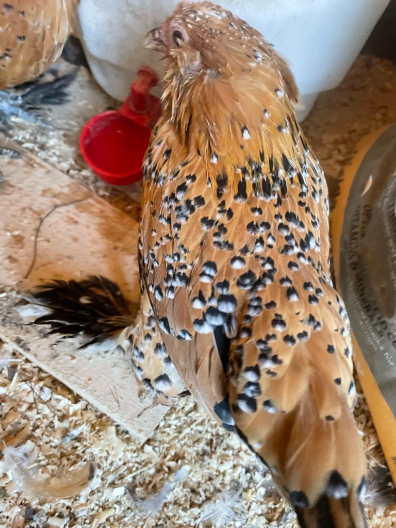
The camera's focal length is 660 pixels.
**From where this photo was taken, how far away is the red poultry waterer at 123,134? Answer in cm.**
45.5 cm

